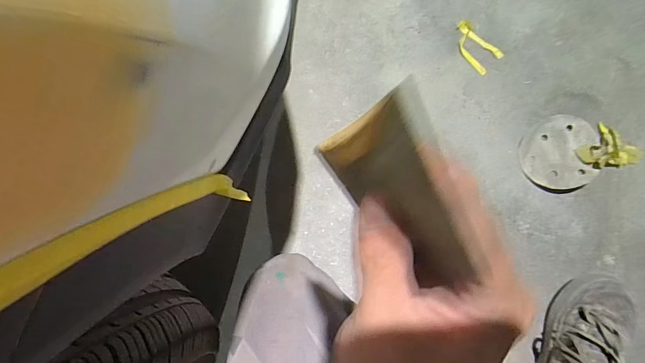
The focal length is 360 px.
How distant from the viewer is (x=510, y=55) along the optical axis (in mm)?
588

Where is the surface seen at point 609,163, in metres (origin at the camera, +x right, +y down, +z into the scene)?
(0.431, -0.026, 0.539)

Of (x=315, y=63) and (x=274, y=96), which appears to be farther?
(x=315, y=63)

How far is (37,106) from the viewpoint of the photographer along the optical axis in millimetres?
94

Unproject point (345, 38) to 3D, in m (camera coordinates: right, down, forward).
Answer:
(0.041, -0.250, 0.630)

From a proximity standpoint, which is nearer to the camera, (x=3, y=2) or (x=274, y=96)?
(x=3, y=2)

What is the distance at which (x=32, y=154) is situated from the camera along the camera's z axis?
0.098 m

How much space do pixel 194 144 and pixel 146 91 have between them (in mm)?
64

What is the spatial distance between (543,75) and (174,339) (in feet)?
2.057

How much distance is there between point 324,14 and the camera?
63.8cm

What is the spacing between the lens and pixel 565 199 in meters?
0.555

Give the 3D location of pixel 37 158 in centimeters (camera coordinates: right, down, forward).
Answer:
(-7.9, -0.6, 10.0)

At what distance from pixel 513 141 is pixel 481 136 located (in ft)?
0.159

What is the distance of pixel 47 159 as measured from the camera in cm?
10.3

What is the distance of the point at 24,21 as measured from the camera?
0.083 metres

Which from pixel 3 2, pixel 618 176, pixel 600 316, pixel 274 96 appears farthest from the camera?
pixel 618 176

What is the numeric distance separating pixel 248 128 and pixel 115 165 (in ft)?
0.446

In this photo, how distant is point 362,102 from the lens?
0.617m

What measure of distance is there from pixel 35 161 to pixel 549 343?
639mm

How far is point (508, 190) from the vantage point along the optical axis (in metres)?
0.565

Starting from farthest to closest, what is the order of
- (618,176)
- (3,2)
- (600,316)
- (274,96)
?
(618,176) > (600,316) > (274,96) > (3,2)

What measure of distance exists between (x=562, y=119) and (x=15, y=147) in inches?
25.77

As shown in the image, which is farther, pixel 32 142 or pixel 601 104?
pixel 601 104
